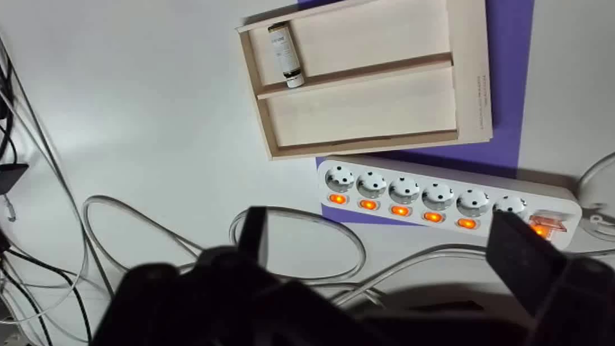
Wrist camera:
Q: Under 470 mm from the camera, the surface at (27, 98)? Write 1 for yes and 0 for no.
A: 0
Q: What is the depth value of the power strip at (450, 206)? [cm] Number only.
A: 52.3
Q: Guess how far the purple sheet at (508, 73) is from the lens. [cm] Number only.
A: 47.5
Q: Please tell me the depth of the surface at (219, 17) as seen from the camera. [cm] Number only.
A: 53.0
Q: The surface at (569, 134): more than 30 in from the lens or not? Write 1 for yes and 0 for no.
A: 0
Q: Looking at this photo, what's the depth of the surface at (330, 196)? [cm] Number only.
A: 55.8
